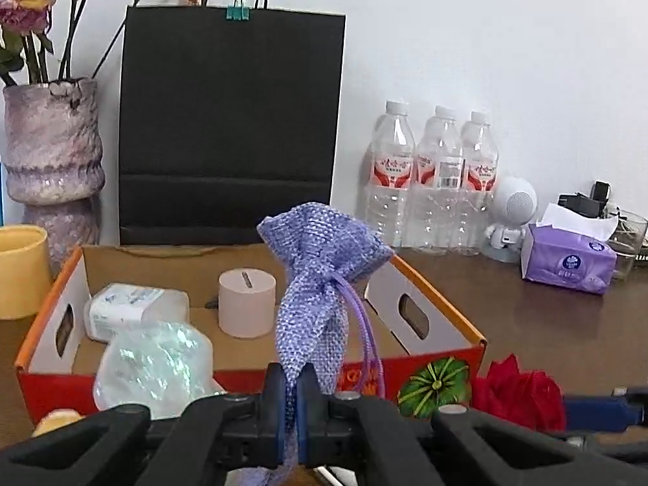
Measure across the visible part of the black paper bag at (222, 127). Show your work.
Physical size ≈ 24.9 cm
Endpoints: (120, 123), (336, 132)
Apparent size = √((336 − 120)² + (132 − 123)²) = 216 px
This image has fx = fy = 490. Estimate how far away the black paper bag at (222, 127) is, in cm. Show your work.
Distance = focal length × physical size ÷ apparent size = 490 × 24.9 ÷ 216 = 56.5 cm
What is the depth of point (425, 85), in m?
0.671
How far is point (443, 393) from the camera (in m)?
0.338
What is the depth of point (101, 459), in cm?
7.1
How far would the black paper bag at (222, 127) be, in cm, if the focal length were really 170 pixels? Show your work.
Distance = focal length × physical size ÷ apparent size = 170 × 24.9 ÷ 216 = 19.6 cm
